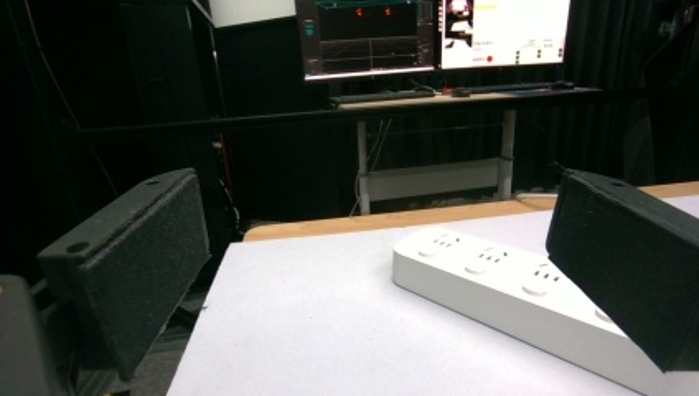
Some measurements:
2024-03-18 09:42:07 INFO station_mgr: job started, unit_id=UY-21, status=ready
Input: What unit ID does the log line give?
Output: UY-21
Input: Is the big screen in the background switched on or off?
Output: The screen is switched on.
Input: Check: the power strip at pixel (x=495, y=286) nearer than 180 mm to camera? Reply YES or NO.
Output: NO
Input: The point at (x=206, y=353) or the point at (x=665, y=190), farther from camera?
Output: the point at (x=665, y=190)
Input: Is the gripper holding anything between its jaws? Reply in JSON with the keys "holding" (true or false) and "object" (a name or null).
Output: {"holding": false, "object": null}
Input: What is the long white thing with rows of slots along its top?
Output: It is a power strip with several sockets.
